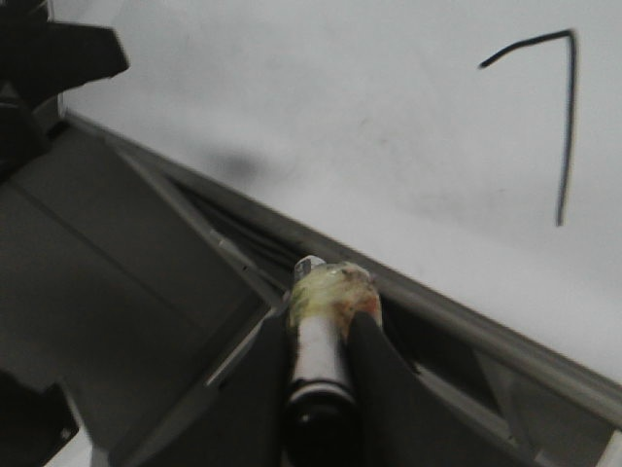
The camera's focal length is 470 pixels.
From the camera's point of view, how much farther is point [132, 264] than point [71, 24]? Point [132, 264] sits 0.881 m further back.
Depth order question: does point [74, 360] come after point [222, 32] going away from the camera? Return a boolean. true
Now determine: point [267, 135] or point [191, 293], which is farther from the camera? It would be point [191, 293].
